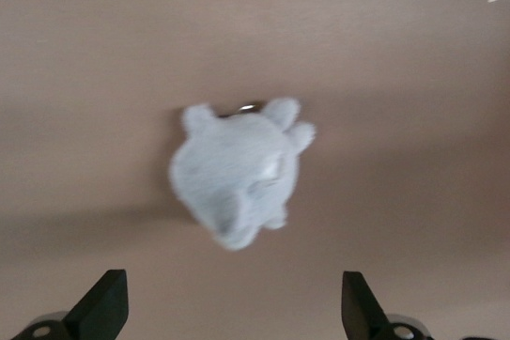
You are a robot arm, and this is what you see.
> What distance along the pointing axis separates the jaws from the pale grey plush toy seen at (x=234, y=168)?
7.6 centimeters.
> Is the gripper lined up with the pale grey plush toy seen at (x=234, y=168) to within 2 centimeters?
No.
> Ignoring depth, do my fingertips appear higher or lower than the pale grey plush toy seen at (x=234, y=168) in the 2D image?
Lower.
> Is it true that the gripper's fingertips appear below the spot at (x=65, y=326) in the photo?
No.
